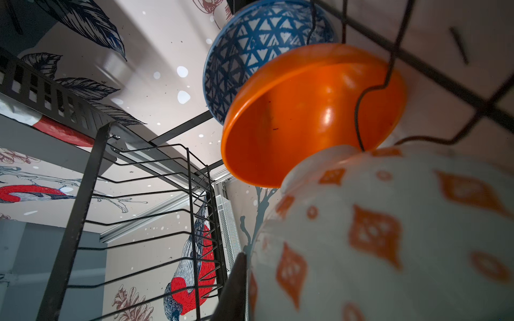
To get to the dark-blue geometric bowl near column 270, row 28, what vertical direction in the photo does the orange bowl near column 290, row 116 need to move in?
up
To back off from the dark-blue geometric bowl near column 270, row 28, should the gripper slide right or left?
left
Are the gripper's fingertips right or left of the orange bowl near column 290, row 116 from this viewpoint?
left
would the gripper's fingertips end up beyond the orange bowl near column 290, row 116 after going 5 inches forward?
yes
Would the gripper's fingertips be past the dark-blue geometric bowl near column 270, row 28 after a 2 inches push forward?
no
